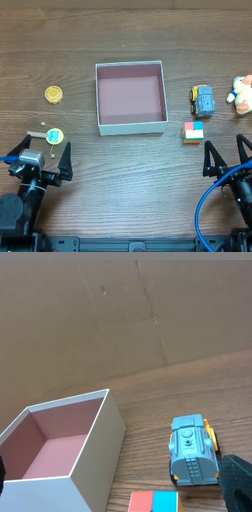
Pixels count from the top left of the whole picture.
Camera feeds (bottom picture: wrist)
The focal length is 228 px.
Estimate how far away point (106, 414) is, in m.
0.360
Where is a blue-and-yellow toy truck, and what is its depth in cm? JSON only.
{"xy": [194, 450], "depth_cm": 24.3}
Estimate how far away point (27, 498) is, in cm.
28.8
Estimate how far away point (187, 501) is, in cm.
26.9
